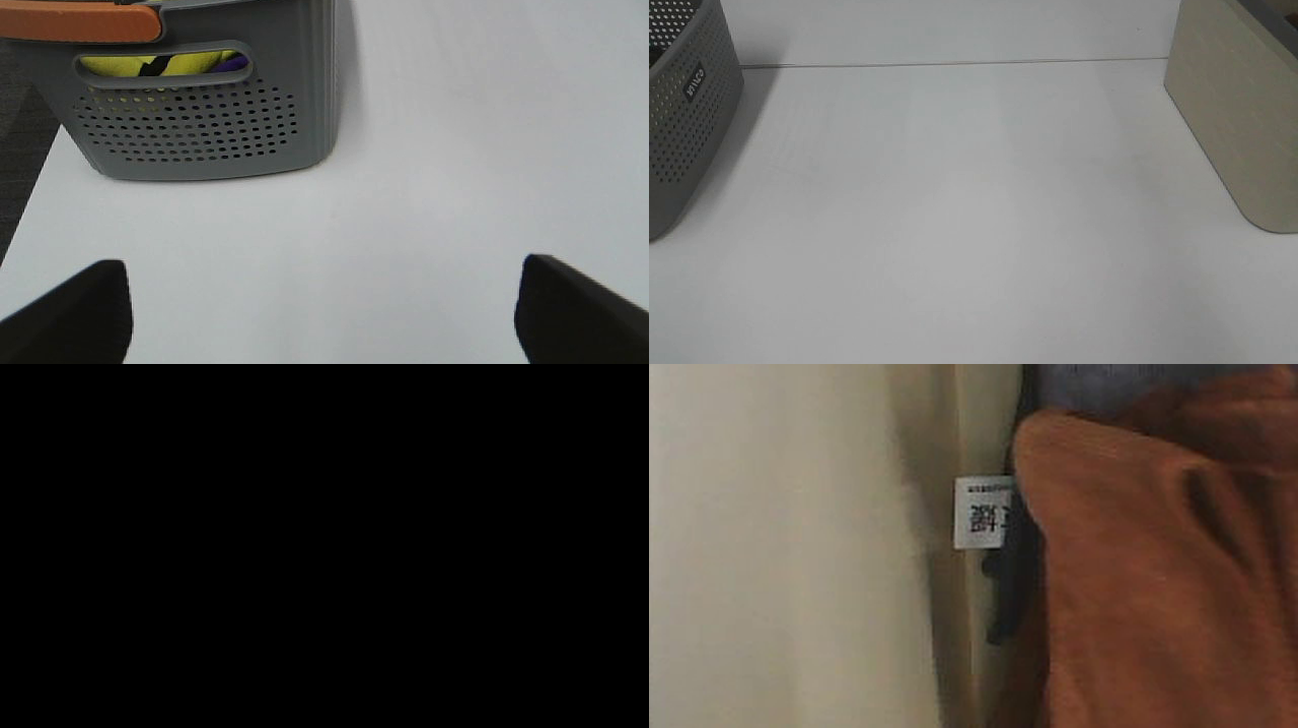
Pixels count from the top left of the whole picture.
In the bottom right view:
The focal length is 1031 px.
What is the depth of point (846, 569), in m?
0.284
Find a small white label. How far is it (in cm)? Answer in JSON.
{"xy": [978, 516], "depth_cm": 36.4}
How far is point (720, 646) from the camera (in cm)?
21.6
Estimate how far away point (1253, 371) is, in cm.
32.1
